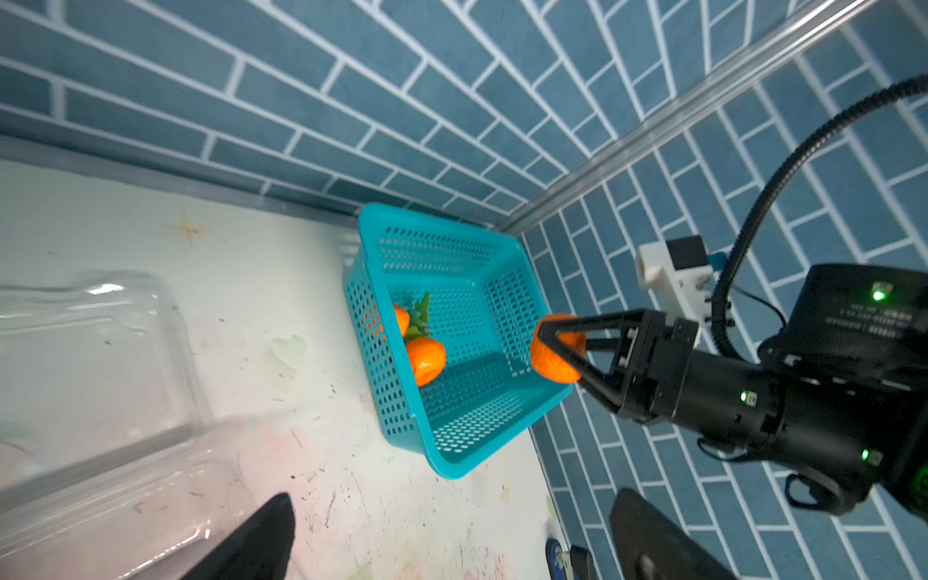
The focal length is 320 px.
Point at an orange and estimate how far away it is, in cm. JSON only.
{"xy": [423, 349], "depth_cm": 38.1}
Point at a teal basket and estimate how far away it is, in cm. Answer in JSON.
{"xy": [452, 419], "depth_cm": 44.5}
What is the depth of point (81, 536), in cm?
19.9
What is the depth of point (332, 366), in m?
0.358
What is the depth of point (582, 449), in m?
0.605
